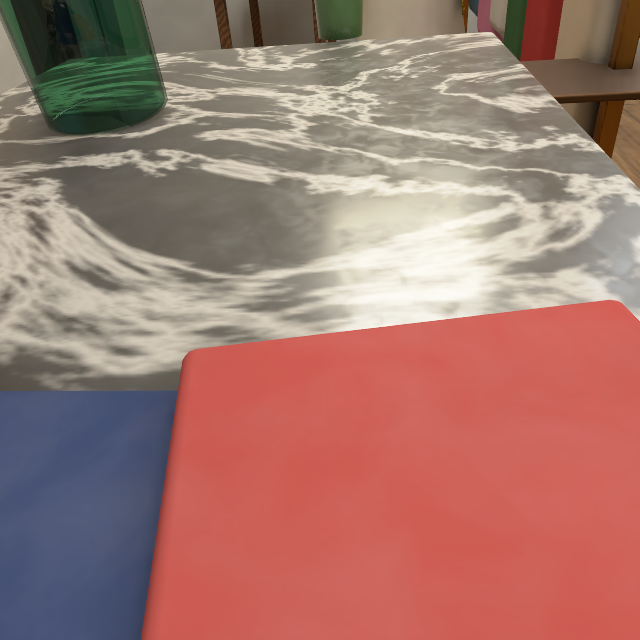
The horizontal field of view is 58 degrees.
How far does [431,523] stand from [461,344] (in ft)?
0.32

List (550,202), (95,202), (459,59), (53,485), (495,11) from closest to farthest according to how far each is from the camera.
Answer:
(53,485), (550,202), (95,202), (459,59), (495,11)

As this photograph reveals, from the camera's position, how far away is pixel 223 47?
10.905 feet

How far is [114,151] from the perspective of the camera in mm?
608

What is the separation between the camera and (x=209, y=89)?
0.80 meters

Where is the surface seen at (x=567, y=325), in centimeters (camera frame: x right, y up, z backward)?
(11.5, -0.3, -26.7)

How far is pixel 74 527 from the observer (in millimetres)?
220

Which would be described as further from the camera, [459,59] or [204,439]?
[459,59]

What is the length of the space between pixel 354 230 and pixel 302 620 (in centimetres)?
30.0

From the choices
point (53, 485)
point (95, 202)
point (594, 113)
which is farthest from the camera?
point (594, 113)

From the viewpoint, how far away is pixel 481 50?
0.87 metres

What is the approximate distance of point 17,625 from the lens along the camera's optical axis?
0.19 m

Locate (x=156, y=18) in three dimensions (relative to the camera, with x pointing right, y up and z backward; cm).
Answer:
(-126.3, 232.9, -442.4)

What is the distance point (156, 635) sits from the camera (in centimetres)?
16.5

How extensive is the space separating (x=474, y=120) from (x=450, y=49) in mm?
361

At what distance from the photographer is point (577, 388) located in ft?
0.76

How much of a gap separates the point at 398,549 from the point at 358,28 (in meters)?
1.04

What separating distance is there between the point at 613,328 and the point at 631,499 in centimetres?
9.7

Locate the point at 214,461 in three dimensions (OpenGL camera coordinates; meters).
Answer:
(-0.040, -0.053, -0.215)

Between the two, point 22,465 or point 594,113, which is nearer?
point 22,465

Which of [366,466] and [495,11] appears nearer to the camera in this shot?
[366,466]

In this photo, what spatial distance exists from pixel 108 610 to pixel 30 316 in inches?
8.76

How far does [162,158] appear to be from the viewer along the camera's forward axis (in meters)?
0.58
